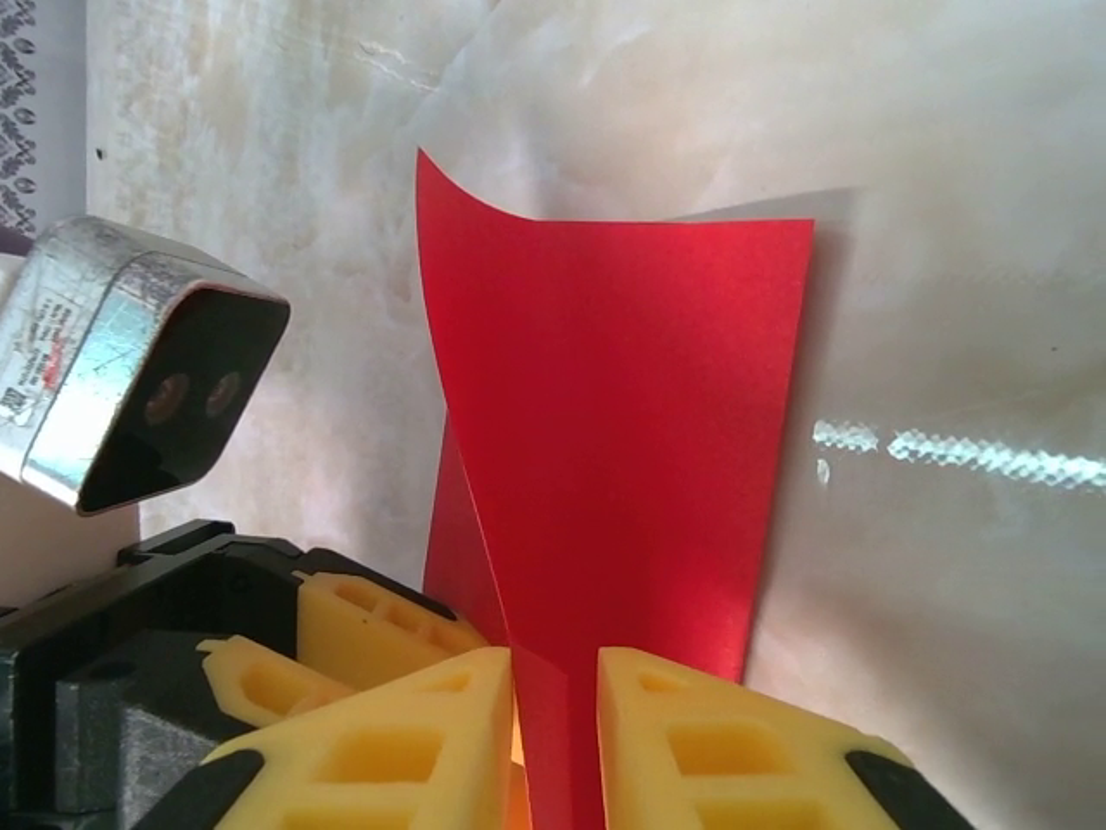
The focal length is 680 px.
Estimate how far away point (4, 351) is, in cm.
9.3
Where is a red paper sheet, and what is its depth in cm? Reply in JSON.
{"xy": [612, 353], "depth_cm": 12.7}
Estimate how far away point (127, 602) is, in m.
0.121
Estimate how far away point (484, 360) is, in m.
0.154
